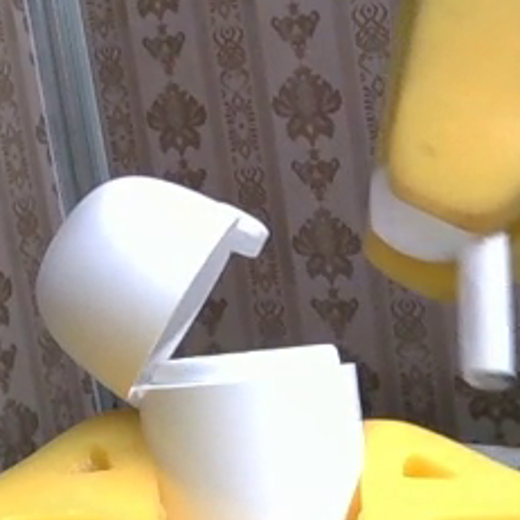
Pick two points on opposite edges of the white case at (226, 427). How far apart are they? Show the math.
Real span: about 2.1 cm
Edge pixels: (154, 459), (355, 373)
Apparent span = sqrt((355 - 154)^2 + (459 - 373)^2) = 219 px
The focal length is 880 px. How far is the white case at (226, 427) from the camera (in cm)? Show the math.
Depth = focal length * real span / apparent span = 880 * 2.1 / 219 = 8.4 cm
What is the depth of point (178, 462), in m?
0.081
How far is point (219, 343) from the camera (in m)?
0.903
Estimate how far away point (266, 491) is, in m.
0.078
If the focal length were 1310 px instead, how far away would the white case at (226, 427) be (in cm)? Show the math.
Depth = focal length * real span / apparent span = 1310 * 2.1 / 219 = 12.6 cm
